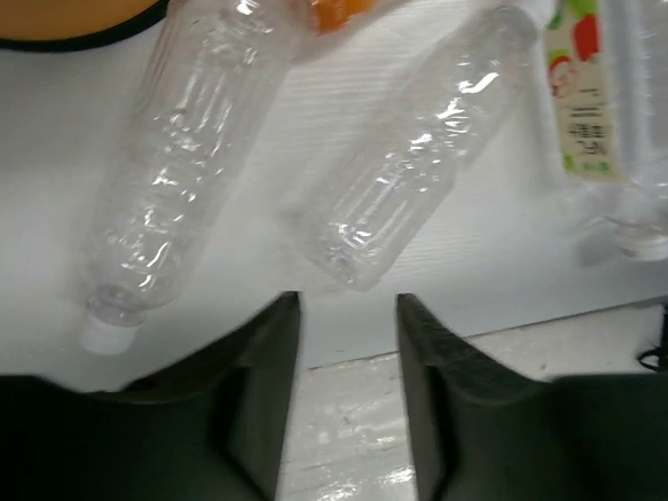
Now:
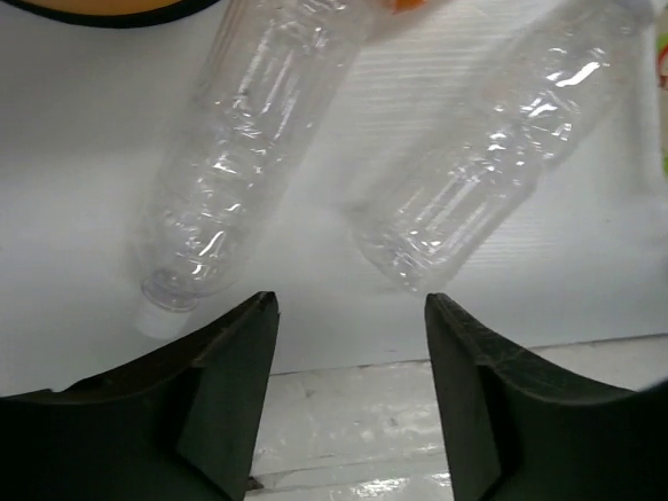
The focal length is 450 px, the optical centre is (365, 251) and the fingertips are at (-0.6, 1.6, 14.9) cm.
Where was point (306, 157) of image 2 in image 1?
[243, 168]
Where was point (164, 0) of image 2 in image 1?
[96, 26]
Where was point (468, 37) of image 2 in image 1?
[384, 55]
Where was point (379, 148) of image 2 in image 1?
[311, 158]
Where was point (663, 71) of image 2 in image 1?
[554, 82]
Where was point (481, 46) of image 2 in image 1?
[397, 63]
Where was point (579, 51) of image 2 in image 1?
[479, 63]
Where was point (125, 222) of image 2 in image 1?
[66, 242]
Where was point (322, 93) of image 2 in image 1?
[256, 109]
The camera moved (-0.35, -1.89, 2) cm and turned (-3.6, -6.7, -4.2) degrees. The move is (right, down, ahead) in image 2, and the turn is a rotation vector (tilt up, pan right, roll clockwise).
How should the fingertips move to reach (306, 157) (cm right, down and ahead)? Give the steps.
Same point in image 1: (243, 168)
Lens distortion: small
Corrected for the turn = (243, 168) rotated by (3.6, 6.7, 4.2) degrees = (304, 134)
Disparity in y = 134 − 157 = -23 px
Pixels from centre = 134 − 251 = -117 px
Depth = (focal length × move down − pixels from centre × move ahead) / disparity = (450 × (-1.89) − (-117) × 2) / (-23) = (-850.5 − (-234)) / (-23) = -616.5 / (-23) = 26.8 cm
Right of the camera = (x − centre x) × depth / focal length = (306 − 365) × 26.8 / 450 = -3.5 cm
Down from the camera = (y − centre y) × depth / focal length = (157 − 251) × 26.8 / 450 = -5.6 cm
From the fingertips = (right, down, depth) − fingertips = (-3.5, -5.6, 26.8) − (-0.6, 1.6, 14.9) = (-2.9, -7.2, 11.9) cm
If I closed now, would that point be between the fingertips? no
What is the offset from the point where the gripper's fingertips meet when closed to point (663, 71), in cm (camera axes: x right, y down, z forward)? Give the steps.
Same point in image 1: (554, 82)
Lens distortion: small, but the point shifts too little to triangulate reliably
Depth ≈ 26.1 cm
Right of the camera ≈ 17.6 cm
Down from the camera ≈ -10.6 cm
From the fingertips = (right, down, depth) − fingertips = (17.6, -10.6, 26.1) − (-0.6, 1.6, 14.9) = (18.2, -12.2, 11.2) cm
If I closed now, would that point be between the fingertips? no
